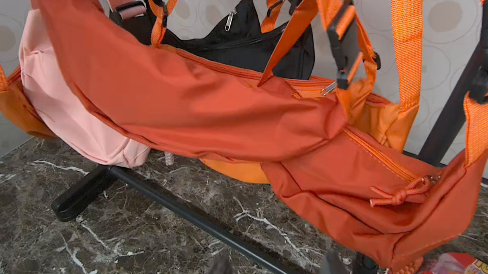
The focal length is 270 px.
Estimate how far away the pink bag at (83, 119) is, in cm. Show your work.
Actual span ≈ 23.4 cm
Edge pixels: (21, 40), (121, 166)
Span in the image = √((121 − 21)² + (166 − 40)²) = 161 px
Depth = focal length × actual span / span in the image = 270 × 23.4 / 161 = 39.2 cm
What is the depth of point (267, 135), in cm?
29.5
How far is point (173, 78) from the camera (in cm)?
28.4
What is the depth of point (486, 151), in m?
0.20
